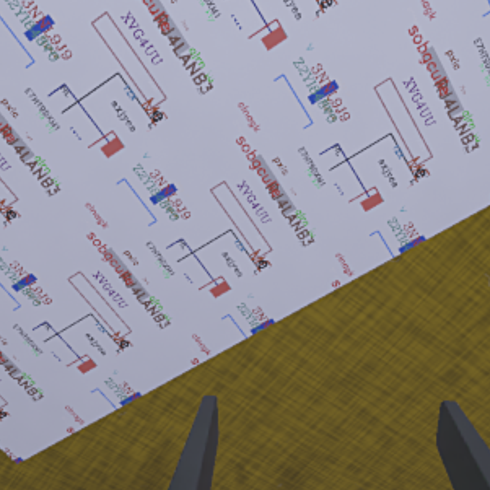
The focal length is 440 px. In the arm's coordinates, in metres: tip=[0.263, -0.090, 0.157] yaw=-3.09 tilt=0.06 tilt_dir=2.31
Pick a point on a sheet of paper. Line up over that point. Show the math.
Sheet of paper: pixel (157, 121)
Spot straight below the gripper: (304, 293)
Gap right in the picture ≈ -0.060 m
Gap up in the picture ≈ 0.077 m
Picture right, in the arm's axes = (cos(yaw), sin(yaw)) = (cos(-3.09), sin(-3.09)) = (-0.999, -0.052)
Picture up, in the arm's axes = (-sin(yaw), cos(yaw)) = (0.052, -0.999)
Move = gap right × picture right + gap up × picture up = -0.060 × (-0.999, -0.052) + 0.077 × (0.052, -0.999) = (0.064, -0.074) m
New position = tip + move = (0.263, -0.090) + (0.064, -0.074) = (0.327, -0.164) m
Distance to move = √(0.064² + (-0.074)²) = 0.098 m
Lined up to begin with (within 0.02 m)? 0.098 ≥ 0.02, so no
